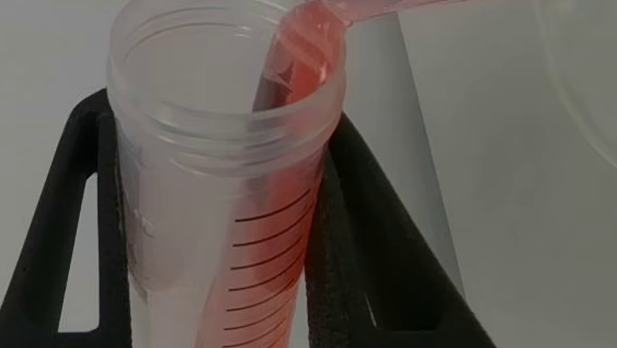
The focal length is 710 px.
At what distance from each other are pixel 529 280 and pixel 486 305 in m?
0.03

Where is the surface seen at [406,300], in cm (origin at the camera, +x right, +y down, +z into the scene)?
(1.1, 1.5, 9.1)

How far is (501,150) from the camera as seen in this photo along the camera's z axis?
35.9 cm

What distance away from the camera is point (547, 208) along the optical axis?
337mm

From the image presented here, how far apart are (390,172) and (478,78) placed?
0.07 m

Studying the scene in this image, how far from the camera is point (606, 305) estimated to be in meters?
0.31

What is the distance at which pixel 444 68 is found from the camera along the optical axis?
39.2 cm

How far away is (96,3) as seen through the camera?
0.38 m

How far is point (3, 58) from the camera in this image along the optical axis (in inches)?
14.13

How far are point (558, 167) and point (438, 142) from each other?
7.9cm

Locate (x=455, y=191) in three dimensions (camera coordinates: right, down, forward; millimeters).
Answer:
(72, 9, 390)

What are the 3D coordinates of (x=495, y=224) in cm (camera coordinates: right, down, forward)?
(8.6, 2.3, 36.5)

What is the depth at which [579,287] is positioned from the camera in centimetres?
32.5

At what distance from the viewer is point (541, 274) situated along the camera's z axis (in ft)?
1.12

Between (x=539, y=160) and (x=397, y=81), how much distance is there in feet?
0.36

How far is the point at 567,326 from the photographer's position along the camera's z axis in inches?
13.07
